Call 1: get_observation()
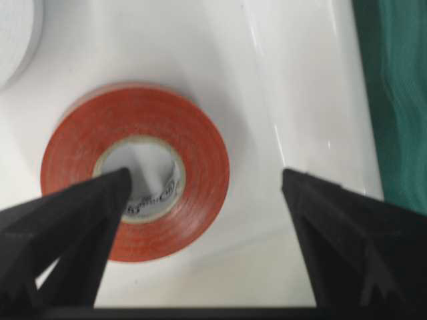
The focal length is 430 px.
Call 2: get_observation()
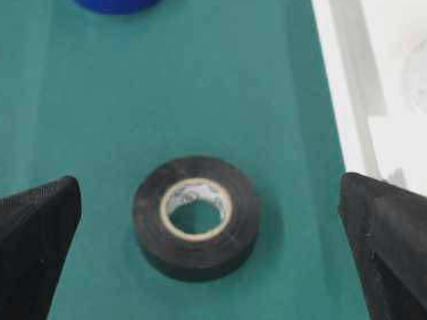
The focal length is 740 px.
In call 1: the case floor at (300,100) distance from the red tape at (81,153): 9 centimeters
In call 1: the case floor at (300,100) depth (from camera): 19 centimeters
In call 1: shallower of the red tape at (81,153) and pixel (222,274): The red tape at (81,153)
